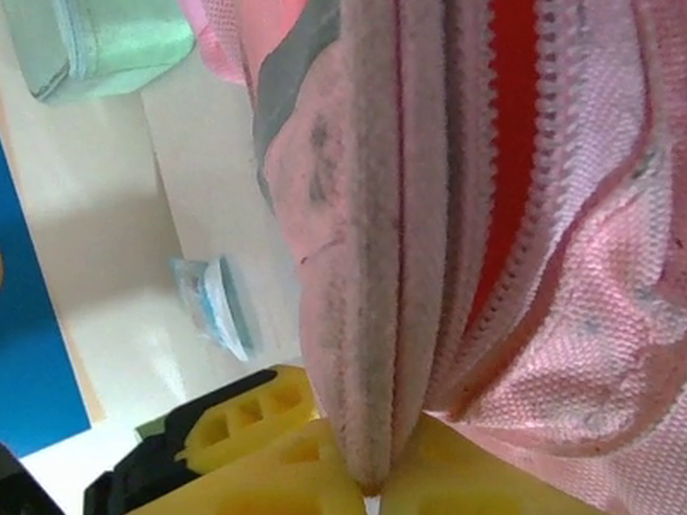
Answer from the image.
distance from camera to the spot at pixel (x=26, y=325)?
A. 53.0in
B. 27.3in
B. 27.3in

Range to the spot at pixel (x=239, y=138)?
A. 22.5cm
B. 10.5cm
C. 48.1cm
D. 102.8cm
C. 48.1cm

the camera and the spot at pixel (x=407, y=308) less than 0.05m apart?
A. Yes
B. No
B. No

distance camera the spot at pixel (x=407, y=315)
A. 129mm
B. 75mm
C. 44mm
B. 75mm

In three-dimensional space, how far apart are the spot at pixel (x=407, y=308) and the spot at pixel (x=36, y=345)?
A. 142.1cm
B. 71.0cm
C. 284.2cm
B. 71.0cm

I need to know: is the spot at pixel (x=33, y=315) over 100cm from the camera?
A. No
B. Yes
A. No

